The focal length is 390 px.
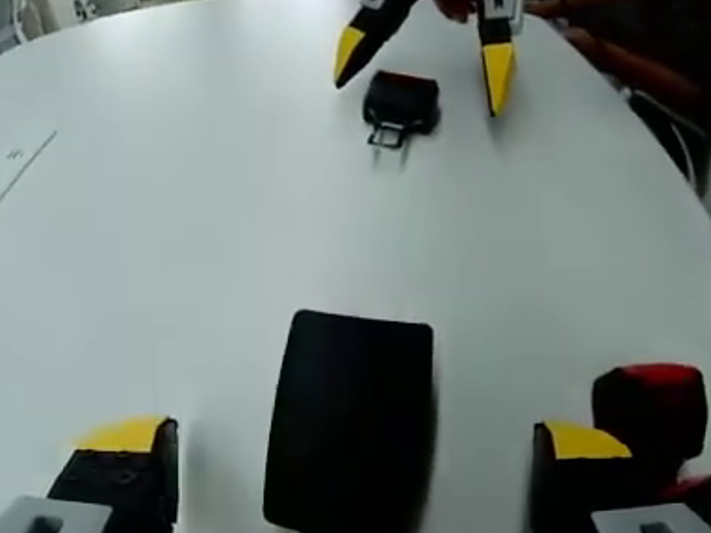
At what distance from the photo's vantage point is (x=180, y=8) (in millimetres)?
498

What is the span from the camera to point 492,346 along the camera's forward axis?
0.525 feet

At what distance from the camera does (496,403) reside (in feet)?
0.472

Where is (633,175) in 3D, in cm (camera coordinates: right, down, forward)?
(21.8, -6.6, 24.3)

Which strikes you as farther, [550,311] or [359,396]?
[550,311]

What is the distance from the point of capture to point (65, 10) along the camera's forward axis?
2071 mm

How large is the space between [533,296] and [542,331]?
0.064 feet

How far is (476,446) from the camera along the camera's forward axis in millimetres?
134

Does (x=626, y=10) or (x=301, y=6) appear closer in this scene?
(x=301, y=6)

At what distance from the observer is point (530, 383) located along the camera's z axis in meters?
0.149

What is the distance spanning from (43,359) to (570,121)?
1.324ft

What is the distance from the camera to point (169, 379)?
145 millimetres

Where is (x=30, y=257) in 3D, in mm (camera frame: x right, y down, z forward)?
(-197, -1, 178)

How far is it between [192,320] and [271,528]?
9.5 cm

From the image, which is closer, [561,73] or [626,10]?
[561,73]

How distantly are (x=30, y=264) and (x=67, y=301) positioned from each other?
50 mm

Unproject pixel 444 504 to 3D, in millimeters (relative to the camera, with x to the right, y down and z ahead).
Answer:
(32, 86, 120)

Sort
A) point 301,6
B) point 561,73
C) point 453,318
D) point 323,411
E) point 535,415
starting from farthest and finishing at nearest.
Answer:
point 301,6 > point 561,73 > point 453,318 > point 535,415 > point 323,411

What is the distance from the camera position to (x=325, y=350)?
0.126 m

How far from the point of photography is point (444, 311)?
6.73 inches

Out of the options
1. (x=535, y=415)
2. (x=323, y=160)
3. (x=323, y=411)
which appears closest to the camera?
(x=323, y=411)

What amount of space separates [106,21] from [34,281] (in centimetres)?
63.4

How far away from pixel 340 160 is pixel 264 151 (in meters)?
0.051
